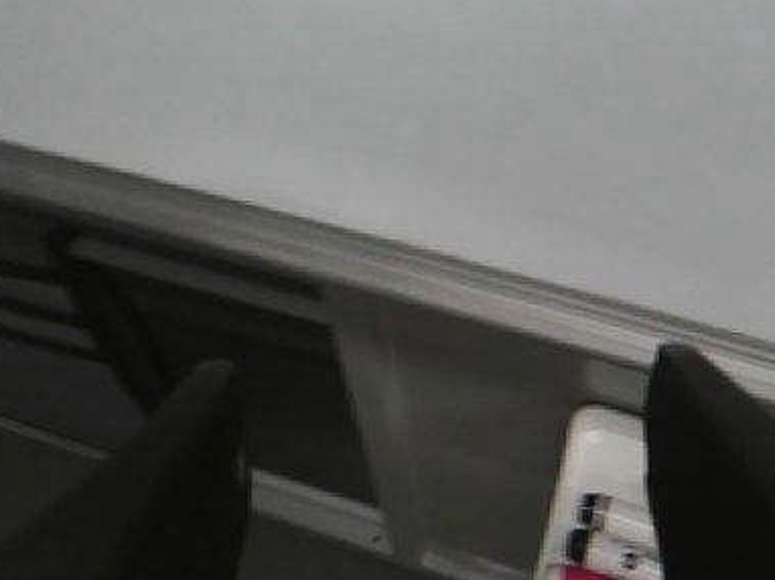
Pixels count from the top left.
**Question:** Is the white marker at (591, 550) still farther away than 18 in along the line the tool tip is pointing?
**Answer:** No.

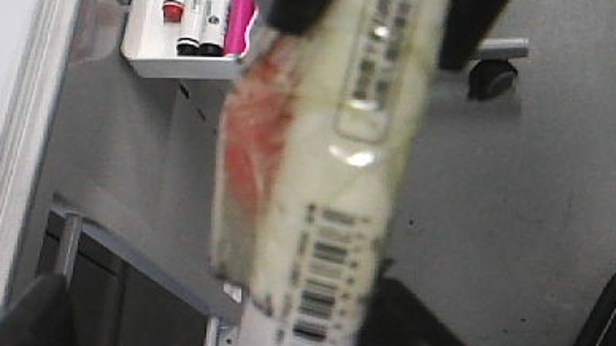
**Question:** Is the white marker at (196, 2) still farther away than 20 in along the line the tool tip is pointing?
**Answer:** No.

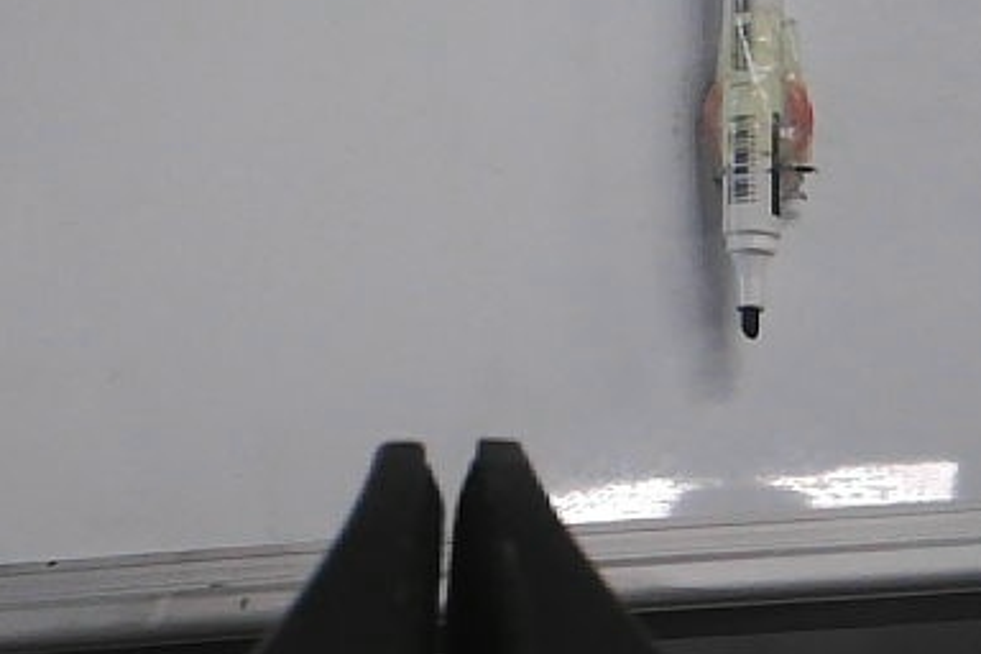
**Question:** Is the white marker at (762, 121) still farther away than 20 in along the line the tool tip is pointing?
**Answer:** No.

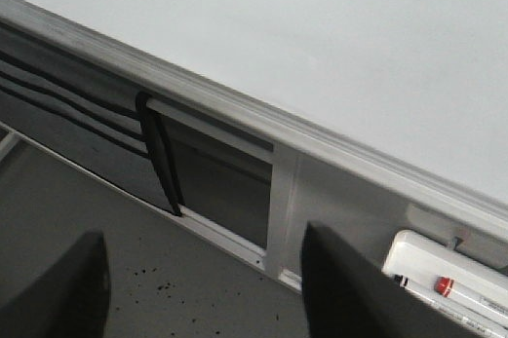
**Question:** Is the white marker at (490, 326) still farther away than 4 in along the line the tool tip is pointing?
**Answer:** Yes.

